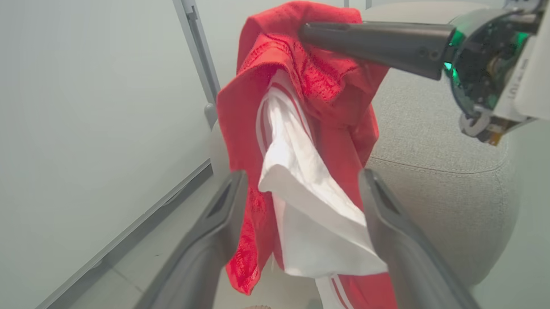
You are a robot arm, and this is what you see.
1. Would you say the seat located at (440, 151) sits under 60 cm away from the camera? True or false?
true
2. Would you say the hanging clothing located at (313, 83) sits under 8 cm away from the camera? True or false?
false
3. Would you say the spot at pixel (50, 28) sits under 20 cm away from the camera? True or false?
false
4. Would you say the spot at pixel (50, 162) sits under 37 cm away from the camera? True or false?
false
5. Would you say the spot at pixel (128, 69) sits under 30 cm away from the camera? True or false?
false
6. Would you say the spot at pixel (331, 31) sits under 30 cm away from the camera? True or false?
true
